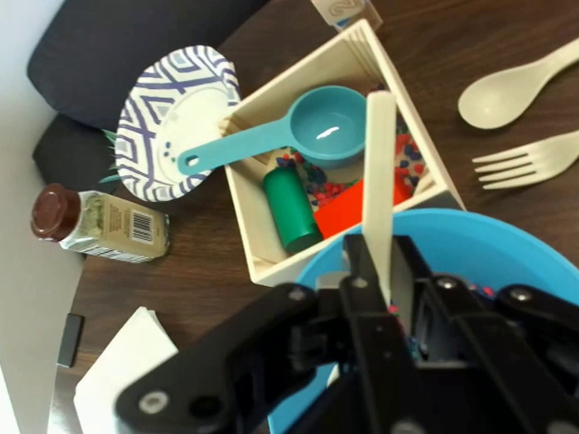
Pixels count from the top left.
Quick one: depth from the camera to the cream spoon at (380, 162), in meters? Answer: 0.16 m
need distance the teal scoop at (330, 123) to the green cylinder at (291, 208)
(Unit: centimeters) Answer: 7 cm
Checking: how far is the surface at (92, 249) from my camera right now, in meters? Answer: 0.36 m
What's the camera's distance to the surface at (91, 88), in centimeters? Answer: 121 cm
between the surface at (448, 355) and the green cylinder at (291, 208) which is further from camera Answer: the green cylinder at (291, 208)
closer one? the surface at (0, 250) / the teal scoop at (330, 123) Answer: the teal scoop at (330, 123)
